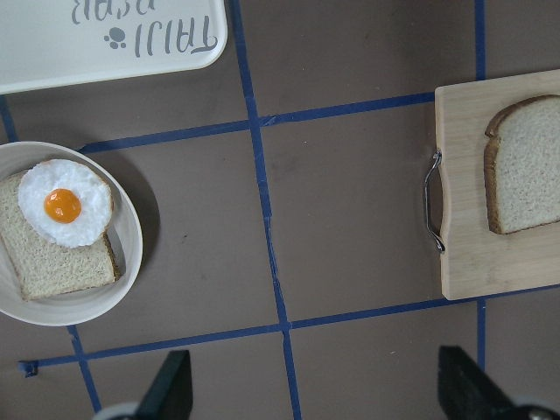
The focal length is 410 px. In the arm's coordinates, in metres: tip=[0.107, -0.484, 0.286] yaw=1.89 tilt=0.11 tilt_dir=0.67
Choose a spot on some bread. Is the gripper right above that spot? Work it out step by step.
Bread: at (521, 152)
Spot straight below the gripper: (283, 207)
Offset right in the picture ≈ 0.245 m
Offset up in the picture ≈ 0.055 m
Picture right, in the arm's axes = (cos(yaw), sin(yaw)) = (cos(1.89), sin(1.89)) = (-0.314, 0.949)
Picture up, in the arm's axes = (-sin(yaw), cos(yaw)) = (-0.949, -0.314)
Move = offset right × picture right + offset up × picture up = 0.245 × (-0.314, 0.949) + 0.055 × (-0.949, -0.314) = (-0.129, 0.215) m
New position = tip + move = (0.107, -0.484) + (-0.129, 0.215) = (-0.022, -0.269) m
Distance to move = √((-0.129)² + 0.215²) = 0.251 m
Lined up (within 0.02 m)? 0.251 ≥ 0.02, so no
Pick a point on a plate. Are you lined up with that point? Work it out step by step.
Plate: at (73, 308)
Spot straight below the gripper: (283, 207)
Offset right in the picture ≈ -0.235 m
Offset up in the picture ≈ -0.105 m
Picture right, in the arm's axes = (cos(yaw), sin(yaw)) = (cos(1.89), sin(1.89)) = (-0.314, 0.949)
Picture up, in the arm's axes = (-sin(yaw), cos(yaw)) = (-0.949, -0.314)
Move = offset right × picture right + offset up × picture up = -0.235 × (-0.314, 0.949) + (-0.105) × (-0.949, -0.314) = (0.173, -0.190) m
New position = tip + move = (0.107, -0.484) + (0.173, -0.190) = (0.280, -0.674) m
Distance to move = √(0.173² + (-0.190)²) = 0.257 m
Lined up (within 0.02 m)? 0.257 ≥ 0.02, so no
